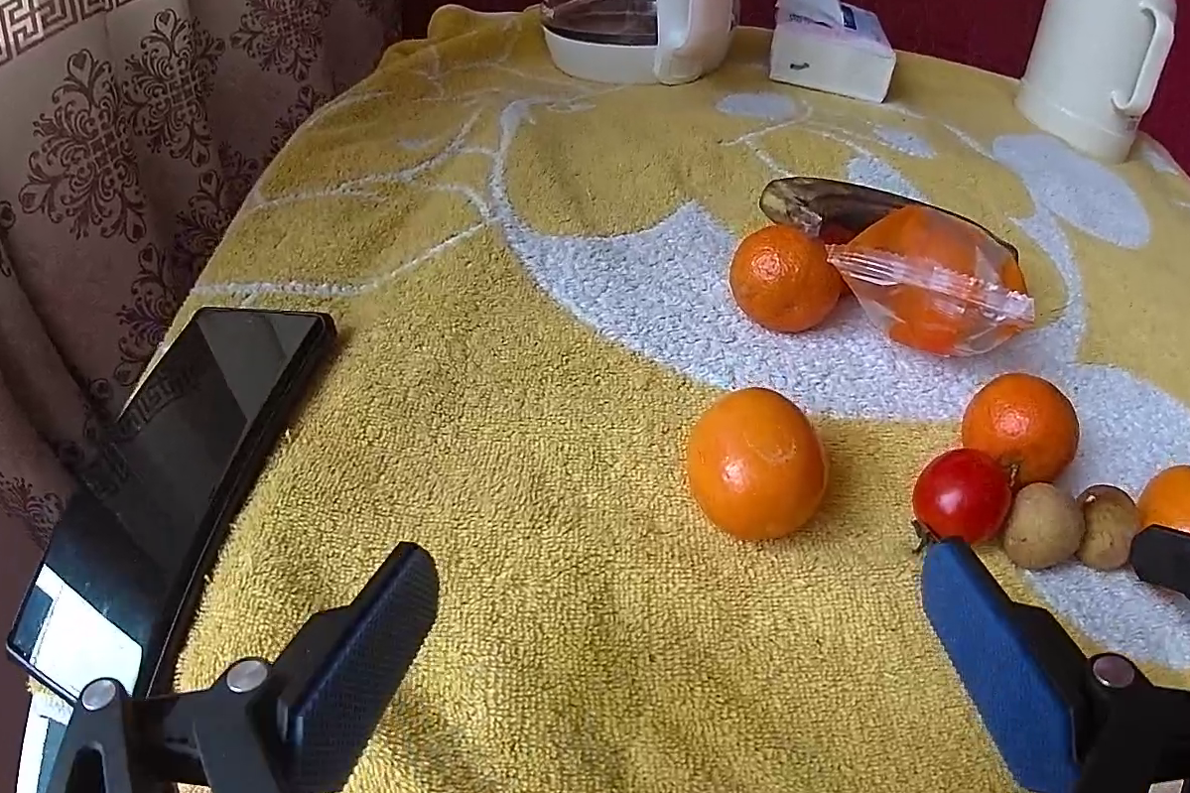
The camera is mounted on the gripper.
Which vertical line of a 3x3 composition grid lies farther from the red tomato at (963, 493): left or right? left
The bagged fruit at (935, 283) never gets reached by a sideways scan starting at the image centre if the scan goes which way, right or left? left
Of two statements, 'the red tomato at (963, 493) is left of the centre' and 'the red tomato at (963, 493) is right of the centre', which is true, the second or the first? the second
If this photo were printed and then turned round through a full circle, which side would the bagged fruit at (935, 283) be on, left or right? right
